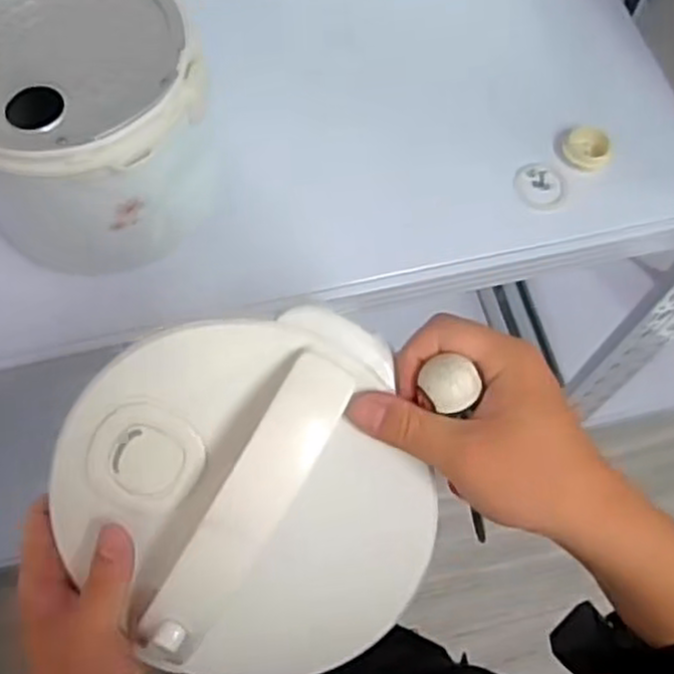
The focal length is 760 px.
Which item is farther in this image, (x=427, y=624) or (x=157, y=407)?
(x=427, y=624)

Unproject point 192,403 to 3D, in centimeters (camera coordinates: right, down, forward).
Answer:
(-7.3, 3.4, 38.4)

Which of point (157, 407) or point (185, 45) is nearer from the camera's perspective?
point (157, 407)

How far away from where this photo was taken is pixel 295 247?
0.82 m

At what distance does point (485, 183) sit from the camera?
84.2 cm

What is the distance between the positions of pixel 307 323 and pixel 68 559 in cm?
18.5

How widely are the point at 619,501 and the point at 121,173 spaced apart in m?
0.39

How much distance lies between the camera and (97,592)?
1.263 feet

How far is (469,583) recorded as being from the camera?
4.481 ft

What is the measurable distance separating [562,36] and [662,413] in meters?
1.25

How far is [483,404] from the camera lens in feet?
1.21

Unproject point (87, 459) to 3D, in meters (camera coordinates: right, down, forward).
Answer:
(-0.130, 0.064, 0.394)

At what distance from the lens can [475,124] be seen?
83.9 centimetres

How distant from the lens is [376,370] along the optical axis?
0.39 metres

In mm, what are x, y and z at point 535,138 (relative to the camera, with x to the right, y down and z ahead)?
(220, -220, 834)

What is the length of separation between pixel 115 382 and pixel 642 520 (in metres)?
0.27

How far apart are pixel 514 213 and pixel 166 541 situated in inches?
22.75

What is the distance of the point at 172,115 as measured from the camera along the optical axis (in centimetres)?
54.3

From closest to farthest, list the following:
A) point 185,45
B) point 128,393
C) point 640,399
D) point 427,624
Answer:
point 128,393
point 185,45
point 427,624
point 640,399

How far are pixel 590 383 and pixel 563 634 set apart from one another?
0.86m

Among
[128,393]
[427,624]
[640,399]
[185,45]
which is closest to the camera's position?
[128,393]

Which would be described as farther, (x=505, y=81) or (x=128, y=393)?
(x=505, y=81)

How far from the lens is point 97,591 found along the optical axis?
385 millimetres
